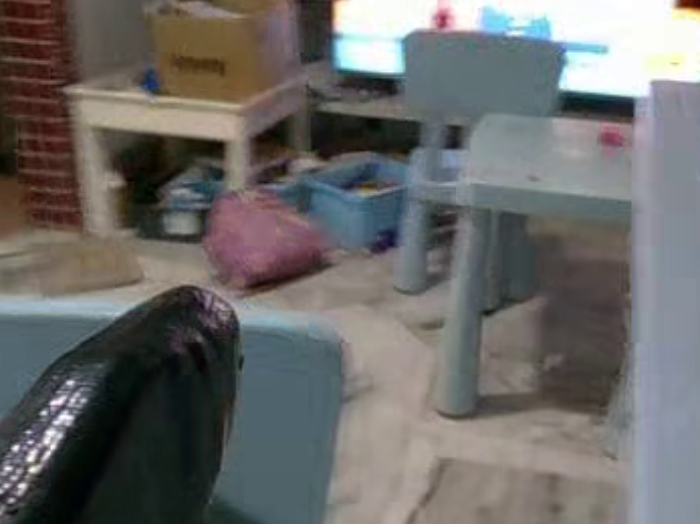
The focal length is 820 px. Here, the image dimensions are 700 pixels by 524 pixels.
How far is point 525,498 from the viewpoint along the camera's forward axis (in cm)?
129.1

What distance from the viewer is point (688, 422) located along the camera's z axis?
0.836ft

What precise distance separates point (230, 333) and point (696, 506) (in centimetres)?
17.1

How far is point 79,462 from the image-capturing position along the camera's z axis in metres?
0.07

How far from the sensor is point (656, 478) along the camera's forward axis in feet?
0.76

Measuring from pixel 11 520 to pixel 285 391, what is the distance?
0.47m

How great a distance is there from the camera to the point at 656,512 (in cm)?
21.8

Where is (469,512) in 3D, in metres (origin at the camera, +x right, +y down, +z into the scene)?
(0.188, 0.397, 1.265)

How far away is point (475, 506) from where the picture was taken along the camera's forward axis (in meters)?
1.27

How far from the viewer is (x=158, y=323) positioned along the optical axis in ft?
0.28

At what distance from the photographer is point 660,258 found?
0.38m

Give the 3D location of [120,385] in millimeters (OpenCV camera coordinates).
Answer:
(-20, 11, 74)

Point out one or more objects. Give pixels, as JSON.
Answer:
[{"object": "small blue table", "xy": [541, 158]}]
